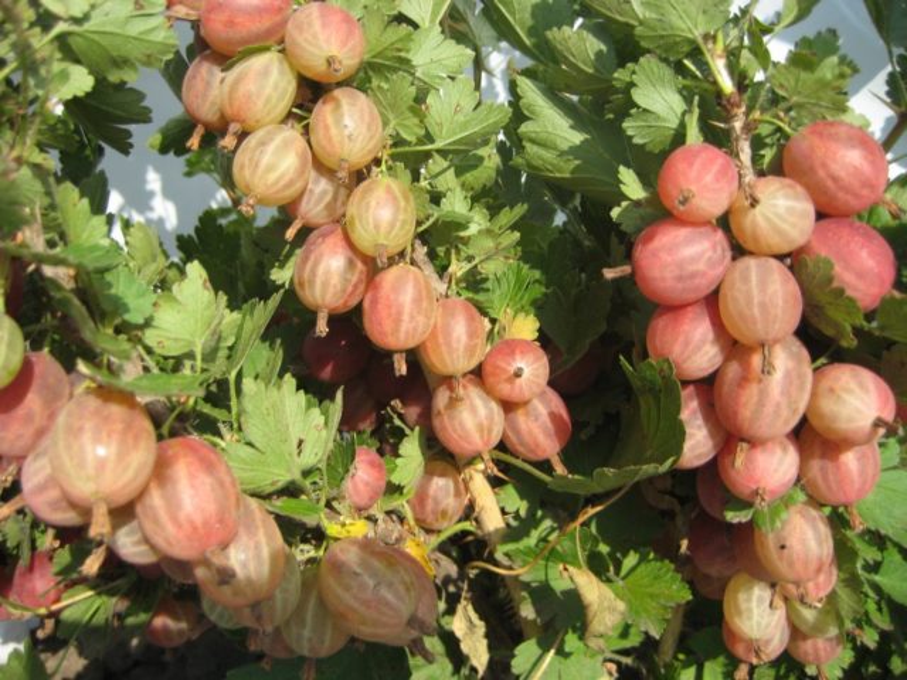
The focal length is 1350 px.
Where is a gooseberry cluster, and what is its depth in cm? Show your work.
Position in the image: (768, 373)
Opposite edges: (773, 658), (794, 135)
Span in pixels = sqrt((794 - 773)**2 + (658 - 135)**2) = 523 px
Real span ~ 10.0 cm
Depth = focal length * real span / span in pixels = 1350 * 10.0 / 523 = 25.8 cm
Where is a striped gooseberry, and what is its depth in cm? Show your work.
Position in the image: (102, 452)
Opposite edges: (98, 536), (106, 388)
Span in pixels = sqrt((106 - 98)**2 + (536 - 388)**2) = 148 px
Real span ~ 2.5 cm
Depth = focal length * real span / span in pixels = 1350 * 2.5 / 148 = 22.8 cm
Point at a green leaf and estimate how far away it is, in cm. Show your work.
Position in the image: (639, 432)
Opposite edges: (601, 492), (672, 366)
Span in pixels = sqrt((672 - 601)**2 + (492 - 366)**2) = 145 px
Real span ~ 2.9 cm
Depth = focal length * real span / span in pixels = 1350 * 2.9 / 145 = 27.0 cm
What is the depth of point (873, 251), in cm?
25.3
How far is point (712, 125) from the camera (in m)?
0.276
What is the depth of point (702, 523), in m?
0.297
